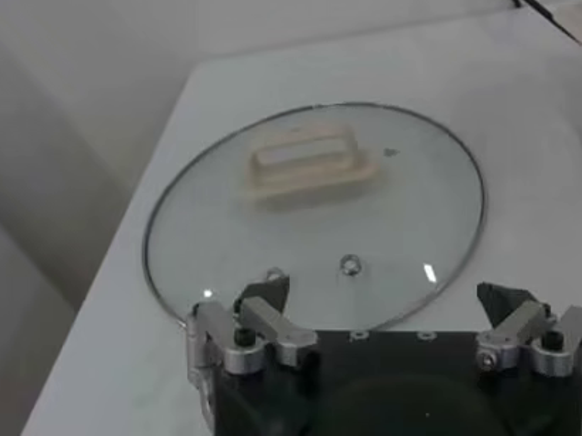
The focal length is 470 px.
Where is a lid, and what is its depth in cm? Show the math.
Pixel: (334, 196)
Endpoints: (155, 207), (483, 221)
Span in pixels = √((483 − 155)² + (221 − 207)²) = 328 px
Physical span ≈ 27.8 cm
Depth = focal length × physical span / span in pixels = 470 × 27.8 / 328 = 39.8 cm
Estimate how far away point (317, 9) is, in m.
0.612
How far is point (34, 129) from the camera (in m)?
0.674
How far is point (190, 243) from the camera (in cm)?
36.8
